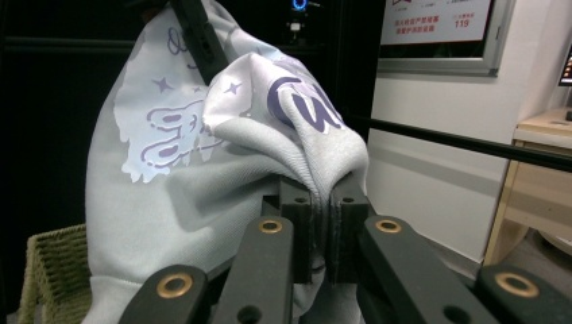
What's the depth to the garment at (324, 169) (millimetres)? Its depth is about 94 millimetres.
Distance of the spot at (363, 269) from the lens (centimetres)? Close to 8 centimetres.
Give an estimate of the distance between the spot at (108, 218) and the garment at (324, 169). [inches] Best guess: 4 inches.
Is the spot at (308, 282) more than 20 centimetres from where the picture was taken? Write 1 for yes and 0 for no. 0
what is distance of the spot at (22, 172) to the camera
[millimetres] Roughly 713 millimetres from the viewpoint.
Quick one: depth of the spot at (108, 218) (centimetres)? Its depth is about 12 centimetres.
